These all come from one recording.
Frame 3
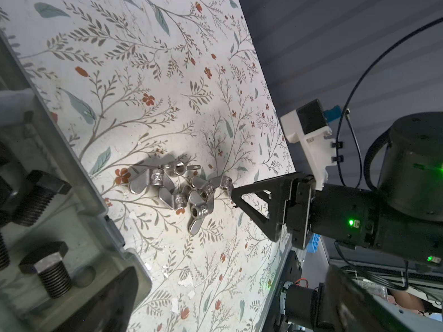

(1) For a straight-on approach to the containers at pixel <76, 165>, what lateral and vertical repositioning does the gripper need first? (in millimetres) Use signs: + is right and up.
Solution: -100, 34
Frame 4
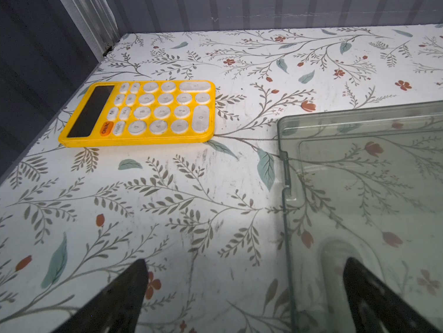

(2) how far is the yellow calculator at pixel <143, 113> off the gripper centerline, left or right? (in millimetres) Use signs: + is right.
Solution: -99
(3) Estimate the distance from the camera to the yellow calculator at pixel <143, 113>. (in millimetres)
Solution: 198
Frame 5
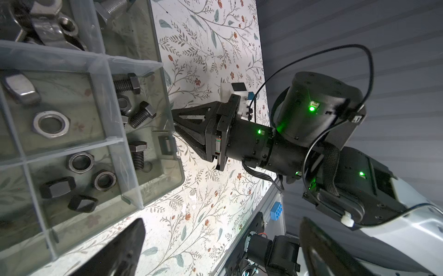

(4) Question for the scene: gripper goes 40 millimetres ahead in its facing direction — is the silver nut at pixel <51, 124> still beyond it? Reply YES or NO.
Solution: YES
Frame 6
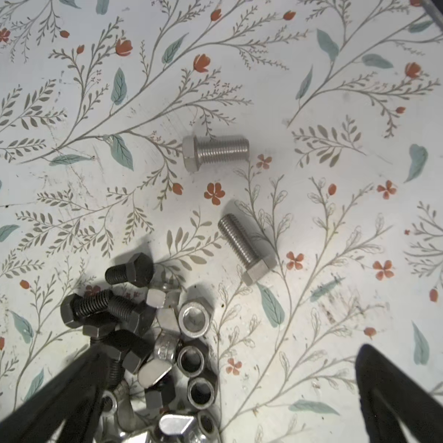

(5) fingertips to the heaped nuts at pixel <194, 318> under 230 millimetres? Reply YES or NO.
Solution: YES
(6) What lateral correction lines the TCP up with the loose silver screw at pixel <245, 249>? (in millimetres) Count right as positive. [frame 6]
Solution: 11
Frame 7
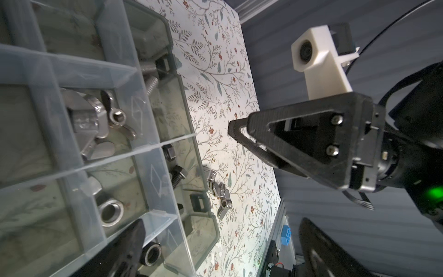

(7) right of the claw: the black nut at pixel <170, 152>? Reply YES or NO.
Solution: NO
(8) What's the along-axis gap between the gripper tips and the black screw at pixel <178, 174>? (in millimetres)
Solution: 116
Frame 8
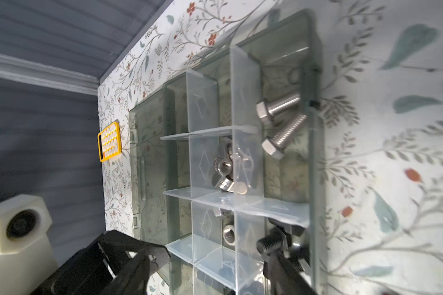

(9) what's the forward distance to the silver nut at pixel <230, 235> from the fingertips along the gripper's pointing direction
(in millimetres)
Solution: 105
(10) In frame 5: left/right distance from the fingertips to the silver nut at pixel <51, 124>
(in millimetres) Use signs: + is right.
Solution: -165
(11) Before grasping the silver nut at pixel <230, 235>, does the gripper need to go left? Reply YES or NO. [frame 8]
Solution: NO
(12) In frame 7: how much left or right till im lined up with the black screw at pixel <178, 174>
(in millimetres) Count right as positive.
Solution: -59
